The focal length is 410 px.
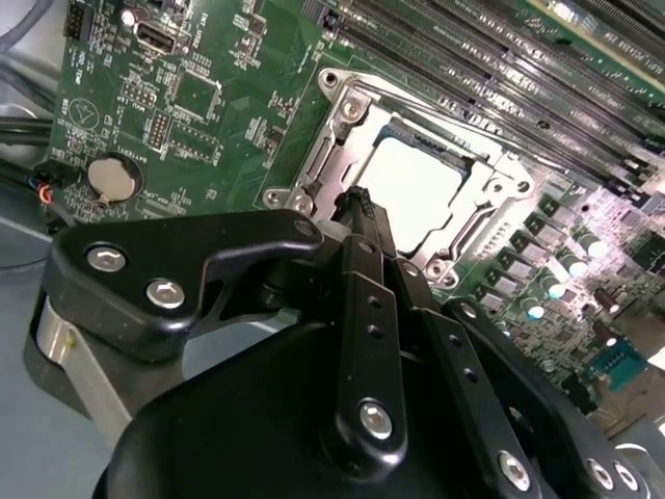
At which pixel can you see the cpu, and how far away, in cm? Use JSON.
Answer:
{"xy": [416, 187], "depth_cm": 17.3}

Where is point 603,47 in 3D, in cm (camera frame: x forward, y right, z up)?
(14.6, 9.8, 7.1)

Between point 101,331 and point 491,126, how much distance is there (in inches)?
6.15

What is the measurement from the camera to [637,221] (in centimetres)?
18.7

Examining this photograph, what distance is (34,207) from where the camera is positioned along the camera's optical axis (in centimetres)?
19.9

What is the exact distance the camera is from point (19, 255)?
0.18 meters

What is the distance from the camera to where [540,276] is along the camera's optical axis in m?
0.20

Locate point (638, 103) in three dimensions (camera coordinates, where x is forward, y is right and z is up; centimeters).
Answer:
(15.9, 12.0, 5.6)

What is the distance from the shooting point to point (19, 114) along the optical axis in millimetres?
186

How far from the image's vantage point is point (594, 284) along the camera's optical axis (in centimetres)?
20.4

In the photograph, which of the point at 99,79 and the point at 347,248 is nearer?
the point at 347,248

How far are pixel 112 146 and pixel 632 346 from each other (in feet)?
0.90

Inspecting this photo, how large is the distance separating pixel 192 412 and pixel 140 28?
0.14m

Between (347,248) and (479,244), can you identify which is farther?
(479,244)

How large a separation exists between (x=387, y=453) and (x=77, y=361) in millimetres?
55

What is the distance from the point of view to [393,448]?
6.2 cm

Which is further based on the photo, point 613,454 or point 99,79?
point 99,79

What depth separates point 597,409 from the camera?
0.693 feet
